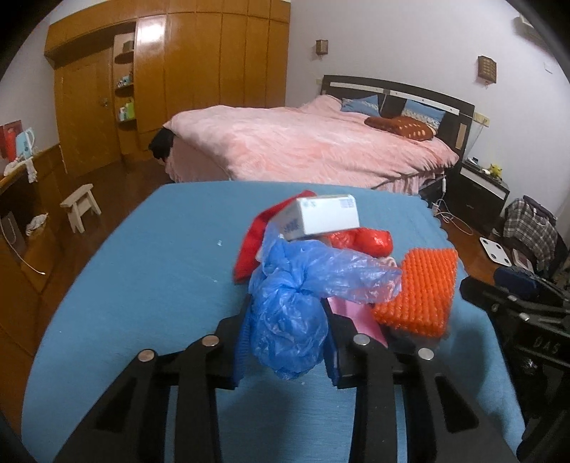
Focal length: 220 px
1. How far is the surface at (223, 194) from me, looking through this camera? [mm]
385 mm
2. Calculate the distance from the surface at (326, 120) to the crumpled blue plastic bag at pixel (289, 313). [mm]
1482 mm
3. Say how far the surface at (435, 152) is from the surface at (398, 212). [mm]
1231 mm
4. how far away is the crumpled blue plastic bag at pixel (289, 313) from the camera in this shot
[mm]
93 mm
